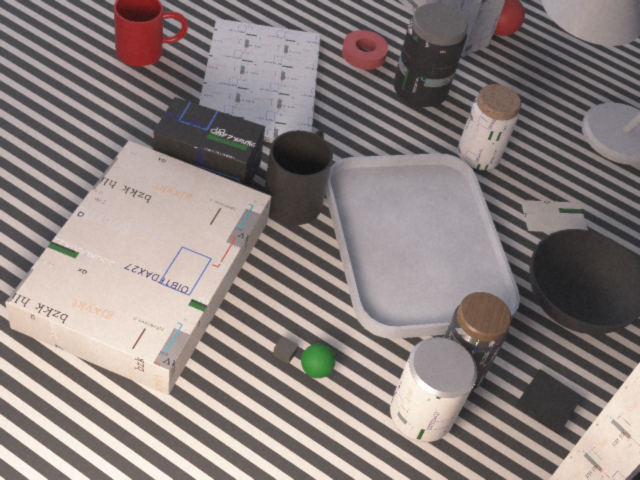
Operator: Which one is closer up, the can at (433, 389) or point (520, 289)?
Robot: can at (433, 389)
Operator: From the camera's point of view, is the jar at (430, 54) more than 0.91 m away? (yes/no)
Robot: Yes
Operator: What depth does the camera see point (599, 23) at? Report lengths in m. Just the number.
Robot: 1.26
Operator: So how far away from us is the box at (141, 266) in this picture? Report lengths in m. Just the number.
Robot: 1.10
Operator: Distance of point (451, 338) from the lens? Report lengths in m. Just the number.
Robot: 1.06
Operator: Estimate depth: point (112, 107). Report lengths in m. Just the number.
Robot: 1.32
